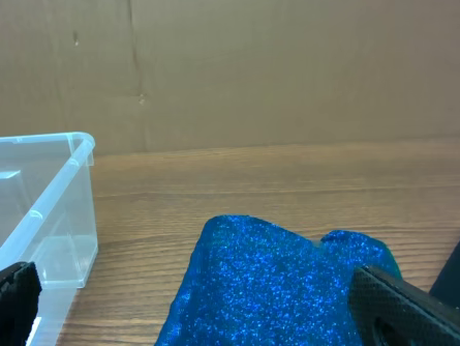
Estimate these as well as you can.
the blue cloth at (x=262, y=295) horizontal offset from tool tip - Right by 5.5 centimetres
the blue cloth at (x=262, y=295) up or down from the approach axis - Down
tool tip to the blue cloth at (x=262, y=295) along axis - 12.9 centimetres
